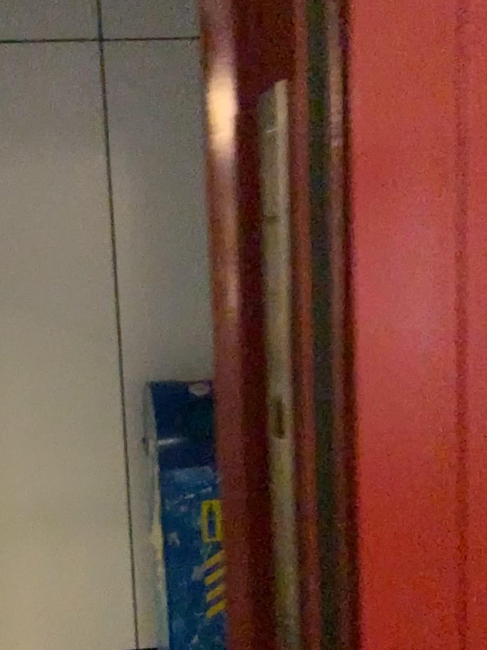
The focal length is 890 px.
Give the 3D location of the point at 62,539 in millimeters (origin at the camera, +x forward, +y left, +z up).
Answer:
(2994, 622, -739)

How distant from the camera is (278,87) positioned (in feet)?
0.96

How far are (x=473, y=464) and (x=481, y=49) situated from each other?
0.13 metres

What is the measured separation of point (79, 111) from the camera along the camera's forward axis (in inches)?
113

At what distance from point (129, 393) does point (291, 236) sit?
2734 millimetres

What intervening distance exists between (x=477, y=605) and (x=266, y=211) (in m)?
0.15

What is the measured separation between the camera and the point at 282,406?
1.05 ft

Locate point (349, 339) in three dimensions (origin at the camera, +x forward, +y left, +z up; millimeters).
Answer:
(290, -34, -5)

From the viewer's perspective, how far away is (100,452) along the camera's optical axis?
118 inches

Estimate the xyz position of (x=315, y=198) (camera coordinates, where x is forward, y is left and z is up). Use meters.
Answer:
(0.30, -0.02, 0.04)

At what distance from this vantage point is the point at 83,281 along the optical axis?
2.93 m

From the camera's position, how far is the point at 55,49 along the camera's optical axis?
2835 mm

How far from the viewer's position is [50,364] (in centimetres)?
293

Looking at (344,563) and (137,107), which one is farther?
(137,107)

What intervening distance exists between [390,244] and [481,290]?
0.03 meters

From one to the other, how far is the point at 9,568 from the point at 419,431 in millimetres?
2928

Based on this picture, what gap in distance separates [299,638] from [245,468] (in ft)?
0.21

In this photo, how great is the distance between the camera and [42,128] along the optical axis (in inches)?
112

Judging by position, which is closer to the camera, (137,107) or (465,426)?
(465,426)

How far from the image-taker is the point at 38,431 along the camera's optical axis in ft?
9.66
